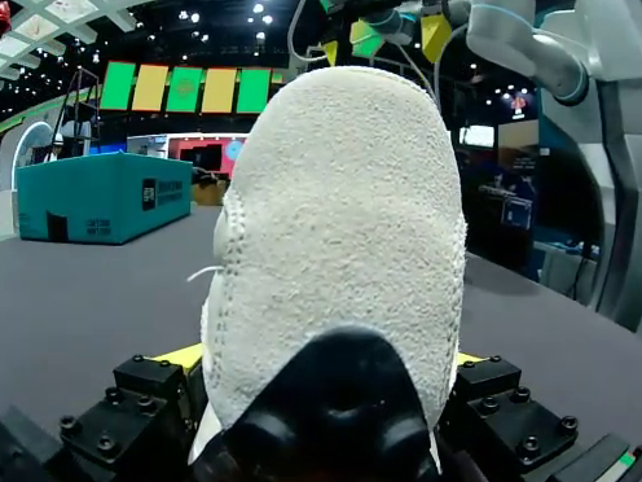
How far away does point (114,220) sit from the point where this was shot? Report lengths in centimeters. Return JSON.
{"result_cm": 32.7}
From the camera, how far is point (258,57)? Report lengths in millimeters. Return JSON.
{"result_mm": 4443}
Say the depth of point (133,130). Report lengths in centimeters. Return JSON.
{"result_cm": 424.4}
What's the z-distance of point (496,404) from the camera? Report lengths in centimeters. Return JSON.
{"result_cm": 5.1}
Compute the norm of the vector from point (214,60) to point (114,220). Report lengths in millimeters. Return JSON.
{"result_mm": 5588}
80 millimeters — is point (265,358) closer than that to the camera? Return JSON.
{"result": true}
